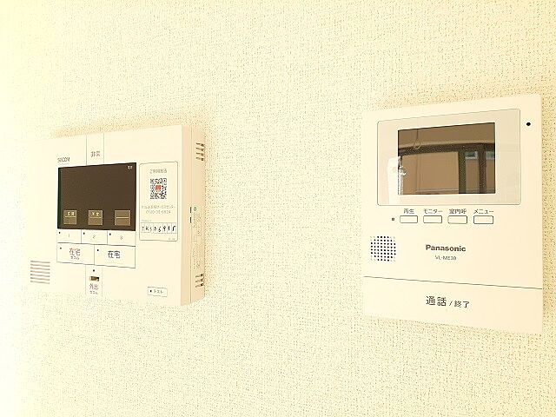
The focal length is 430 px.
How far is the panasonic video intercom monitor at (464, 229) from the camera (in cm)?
34.8
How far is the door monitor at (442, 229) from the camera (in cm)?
34.8
